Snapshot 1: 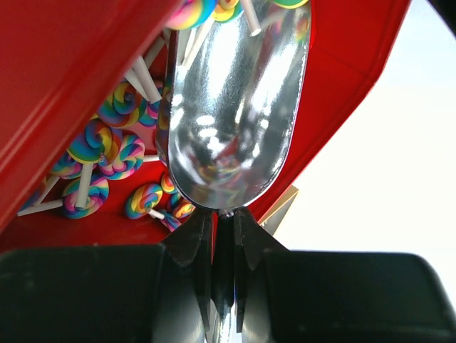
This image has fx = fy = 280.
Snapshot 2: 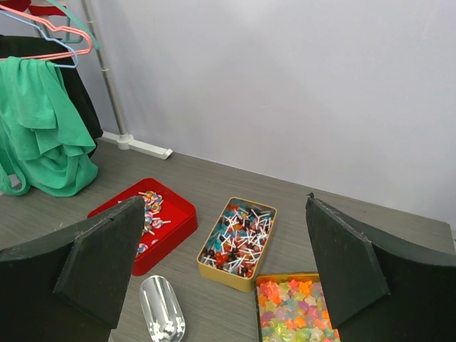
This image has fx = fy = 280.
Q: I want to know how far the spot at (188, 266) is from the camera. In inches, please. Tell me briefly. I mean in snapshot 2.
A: Depth: 22.8 inches.
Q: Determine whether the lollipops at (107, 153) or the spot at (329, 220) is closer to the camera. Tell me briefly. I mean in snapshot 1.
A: That's the lollipops at (107, 153).
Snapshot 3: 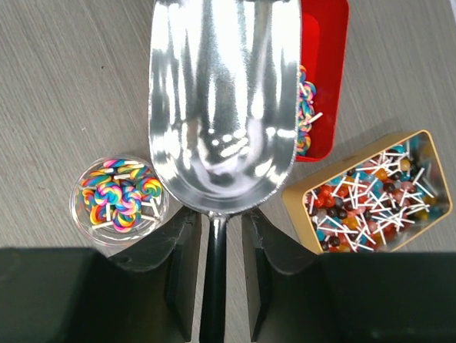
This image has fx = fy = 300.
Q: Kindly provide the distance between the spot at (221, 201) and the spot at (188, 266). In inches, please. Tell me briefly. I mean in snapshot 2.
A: I'd say 7.8 inches.
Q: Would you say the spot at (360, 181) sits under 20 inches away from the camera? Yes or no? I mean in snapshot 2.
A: No.
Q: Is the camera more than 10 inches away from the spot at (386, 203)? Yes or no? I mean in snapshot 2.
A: Yes.
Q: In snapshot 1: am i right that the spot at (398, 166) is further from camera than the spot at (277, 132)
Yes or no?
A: Yes.
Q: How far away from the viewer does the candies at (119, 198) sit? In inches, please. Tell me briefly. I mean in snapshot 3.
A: Around 11.2 inches.
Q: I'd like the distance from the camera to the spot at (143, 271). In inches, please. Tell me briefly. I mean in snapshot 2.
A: Roughly 22.1 inches.
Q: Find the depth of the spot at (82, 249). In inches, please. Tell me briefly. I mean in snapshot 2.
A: Maybe 3.4 inches.
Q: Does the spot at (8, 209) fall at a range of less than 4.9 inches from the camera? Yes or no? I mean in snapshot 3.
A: No.
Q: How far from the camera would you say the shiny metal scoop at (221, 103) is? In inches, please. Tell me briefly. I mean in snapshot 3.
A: Around 4.7 inches.
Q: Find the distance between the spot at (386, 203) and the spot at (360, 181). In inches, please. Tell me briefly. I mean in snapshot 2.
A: That's roughly 3.5 inches.
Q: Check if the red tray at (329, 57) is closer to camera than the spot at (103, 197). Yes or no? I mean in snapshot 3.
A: No.
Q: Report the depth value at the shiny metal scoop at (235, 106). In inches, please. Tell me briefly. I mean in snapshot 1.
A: It's 4.8 inches away.
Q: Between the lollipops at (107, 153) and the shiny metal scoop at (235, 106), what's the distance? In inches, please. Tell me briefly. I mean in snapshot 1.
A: The distance is about 2.5 inches.
